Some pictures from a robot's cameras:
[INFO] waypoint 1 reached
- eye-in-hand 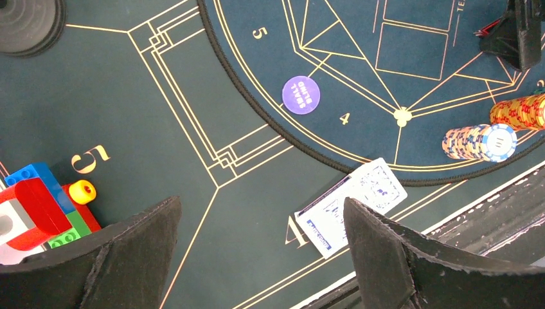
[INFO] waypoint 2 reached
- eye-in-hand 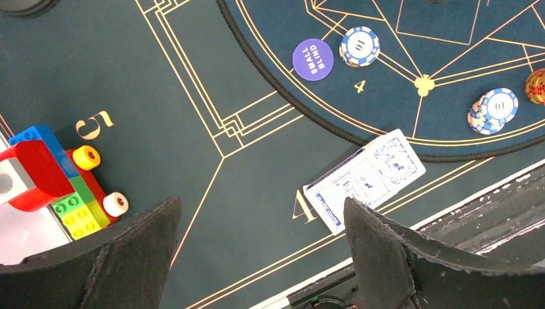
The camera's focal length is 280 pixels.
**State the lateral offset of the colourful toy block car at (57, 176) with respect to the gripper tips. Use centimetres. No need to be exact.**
Left 22 centimetres

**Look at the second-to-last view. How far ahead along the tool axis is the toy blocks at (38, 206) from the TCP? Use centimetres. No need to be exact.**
Approx. 6 centimetres

